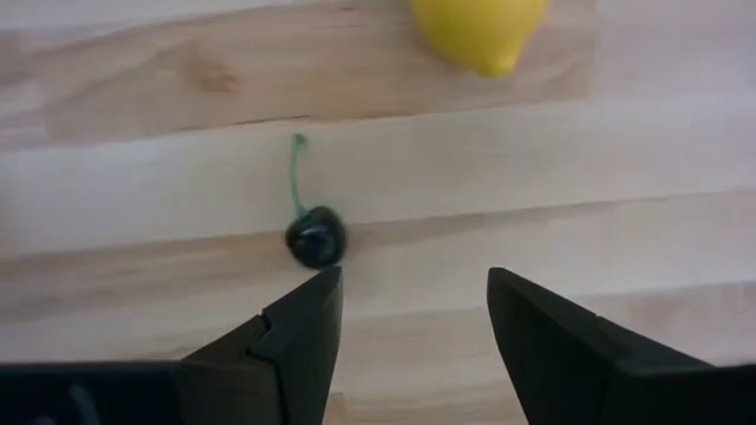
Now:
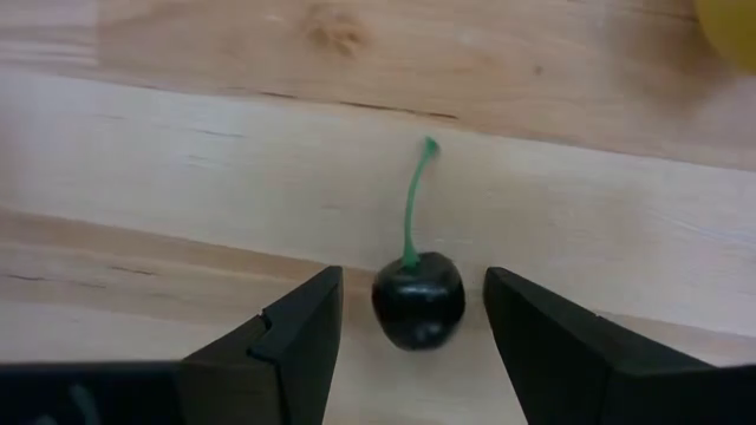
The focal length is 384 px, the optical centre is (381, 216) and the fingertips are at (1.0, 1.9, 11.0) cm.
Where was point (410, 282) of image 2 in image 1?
[305, 228]
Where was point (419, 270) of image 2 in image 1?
[310, 219]
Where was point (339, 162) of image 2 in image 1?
[242, 163]
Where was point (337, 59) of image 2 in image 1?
[222, 96]
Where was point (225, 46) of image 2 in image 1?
[141, 103]
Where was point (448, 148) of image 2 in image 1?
[310, 137]
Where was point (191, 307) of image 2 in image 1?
[172, 288]
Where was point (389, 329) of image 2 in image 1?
[301, 260]
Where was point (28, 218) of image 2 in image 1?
[33, 256]
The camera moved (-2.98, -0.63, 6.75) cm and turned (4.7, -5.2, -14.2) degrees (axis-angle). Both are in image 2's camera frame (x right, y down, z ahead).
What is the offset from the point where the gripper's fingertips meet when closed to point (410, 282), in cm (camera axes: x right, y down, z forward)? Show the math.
Same point in image 1: (305, 228)
Lens distortion: small
Without the rotation = (305, 228) rotated by (-4.7, 5.2, 14.2) degrees = (336, 244)
Disparity in x = 336 - 410 = -74 px
Pixels from centre = 336 - 381 = -45 px
Depth = (focal length * move right - pixels from centre * move ahead) / disparity = (384 * (-2.98) - (-45) * 6.75) / (-74) = (-1144.32 - (-303.75)) / (-74) = -840.57 / (-74) = 11.4 cm
Right of the camera = (x - centre x) * depth / focal length = (410 - 381) * 11.4 / 384 = 0.9 cm
Down from the camera = (y - centre y) * depth / focal length = (282 - 216) * 11.4 / 384 = 2.0 cm
Offset = (right, down, depth) - fingertips = (0.9, 2.0, 11.4) - (1.0, 1.9, 11.0) = (-0.1, 0.1, 0.4) cm
Would closing now pinch that exact spot? yes
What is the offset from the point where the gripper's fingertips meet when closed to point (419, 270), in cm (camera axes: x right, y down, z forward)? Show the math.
Same point in image 1: (310, 219)
Lens distortion: small
Without the rotation = (310, 219) rotated by (-4.7, 5.2, 14.2) degrees = (343, 237)
Disparity in x = 343 - 419 = -76 px
Pixels from centre = 343 - 381 = -38 px
Depth = (focal length * move right - pixels from centre * move ahead) / disparity = (384 * (-2.98) - (-38) * 6.75) / (-76) = (-1144.32 - (-256.5)) / (-76) = -887.82 / (-76) = 11.7 cm
Right of the camera = (x - centre x) * depth / focal length = (419 - 381) * 11.7 / 384 = 1.2 cm
Down from the camera = (y - centre y) * depth / focal length = (270 - 216) * 11.7 / 384 = 1.6 cm
Offset = (right, down, depth) - fingertips = (1.2, 1.6, 11.7) - (1.0, 1.9, 11.0) = (0.2, -0.3, 0.7) cm
Would closing now pinch that exact spot? maybe
